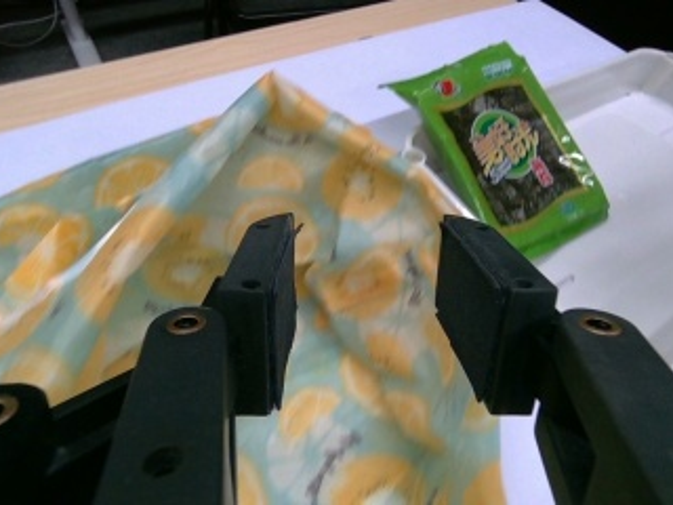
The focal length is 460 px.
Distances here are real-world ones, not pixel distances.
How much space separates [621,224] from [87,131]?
400 millimetres

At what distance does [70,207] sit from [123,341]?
0.08m

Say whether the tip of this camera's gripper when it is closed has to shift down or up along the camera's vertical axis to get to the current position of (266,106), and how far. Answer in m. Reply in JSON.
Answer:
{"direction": "up", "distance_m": 0.065}

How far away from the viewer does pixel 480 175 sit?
29.8 centimetres

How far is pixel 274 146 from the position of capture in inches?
8.71

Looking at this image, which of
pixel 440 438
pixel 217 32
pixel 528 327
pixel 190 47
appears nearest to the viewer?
pixel 528 327

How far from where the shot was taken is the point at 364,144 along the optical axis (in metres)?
0.21

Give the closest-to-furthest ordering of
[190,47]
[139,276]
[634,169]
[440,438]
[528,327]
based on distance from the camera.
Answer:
1. [528,327]
2. [440,438]
3. [139,276]
4. [634,169]
5. [190,47]

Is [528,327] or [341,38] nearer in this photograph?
[528,327]

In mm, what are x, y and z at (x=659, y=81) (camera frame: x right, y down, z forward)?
(307, -163, 428)

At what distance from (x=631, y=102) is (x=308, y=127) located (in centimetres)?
37.3

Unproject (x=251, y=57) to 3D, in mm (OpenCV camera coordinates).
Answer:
(-85, -193, 453)

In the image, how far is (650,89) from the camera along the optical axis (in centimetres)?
43.4

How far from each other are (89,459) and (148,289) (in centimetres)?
18.6

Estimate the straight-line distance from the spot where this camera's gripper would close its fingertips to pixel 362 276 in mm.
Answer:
120

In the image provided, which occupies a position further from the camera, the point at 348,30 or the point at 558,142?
the point at 348,30

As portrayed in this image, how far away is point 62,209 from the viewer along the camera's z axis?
0.24 m

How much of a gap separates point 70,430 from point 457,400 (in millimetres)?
165

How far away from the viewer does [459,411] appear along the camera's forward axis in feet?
0.64

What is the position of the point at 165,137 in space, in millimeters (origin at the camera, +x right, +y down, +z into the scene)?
(-102, -68, 272)

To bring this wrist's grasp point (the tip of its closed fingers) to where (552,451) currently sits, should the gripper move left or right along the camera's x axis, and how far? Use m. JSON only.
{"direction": "right", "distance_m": 0.023}

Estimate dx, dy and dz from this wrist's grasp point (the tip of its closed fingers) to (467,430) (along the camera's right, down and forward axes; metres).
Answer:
(0.044, 0.072, 0.078)

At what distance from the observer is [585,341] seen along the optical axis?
0.07 m

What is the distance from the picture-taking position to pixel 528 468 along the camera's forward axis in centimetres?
22.5

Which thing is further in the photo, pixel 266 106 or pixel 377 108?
pixel 377 108

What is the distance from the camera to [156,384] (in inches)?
2.37

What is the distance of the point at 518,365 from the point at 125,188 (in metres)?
0.23
